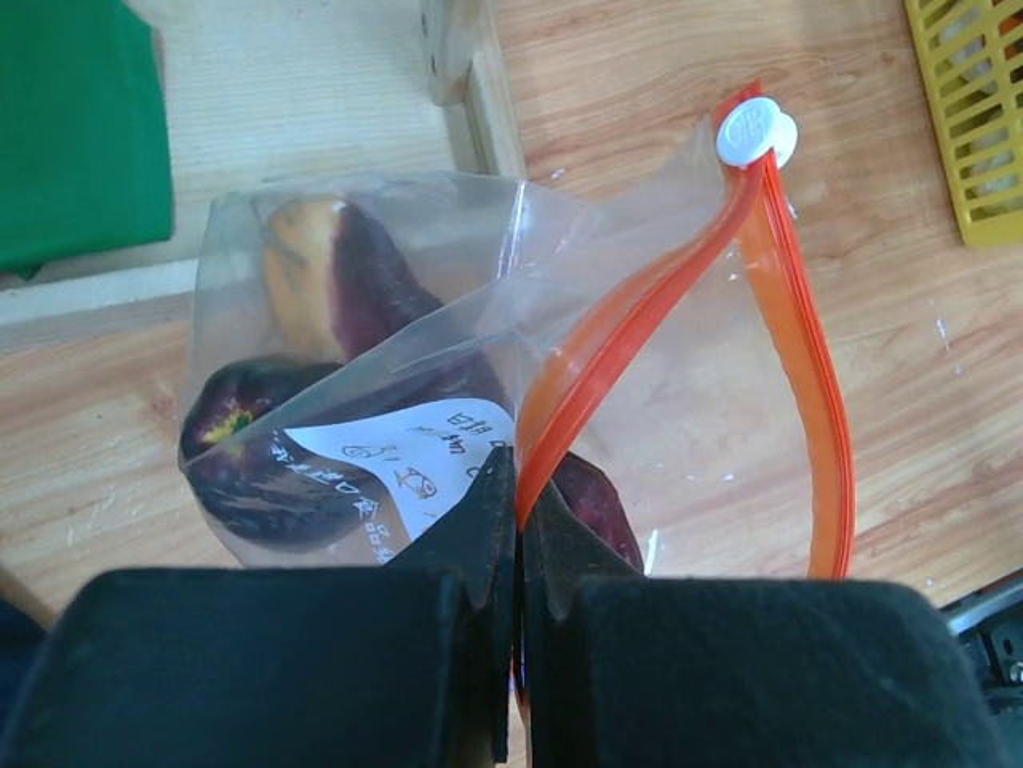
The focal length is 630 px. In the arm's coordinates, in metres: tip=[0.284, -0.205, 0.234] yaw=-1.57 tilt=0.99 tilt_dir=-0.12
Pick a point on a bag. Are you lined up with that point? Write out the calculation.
Bag: at (697, 460)
Spot straight below the gripper: (456, 459)
Error right in the picture: about 0.152 m
Error up in the picture: about 0.002 m
Picture right, in the arm's axes = (cos(yaw), sin(yaw)) = (cos(-1.57), sin(-1.57)) = (0.001, -1.000)
Picture up, in the arm's axes = (-sin(yaw), cos(yaw)) = (1.000, 0.001)
Move = error right * picture right + error up * picture up = 0.152 * (0.001, -1.000) + 0.002 * (1.000, 0.001) = (0.002, -0.152) m
Target = tip + move = (0.284, -0.205) + (0.002, -0.152) = (0.286, -0.357) m
Distance to move = sqrt(0.002^2 + (-0.152)^2) = 0.152 m
Lined up (within 0.02 m)? 0.152 >= 0.02, so no
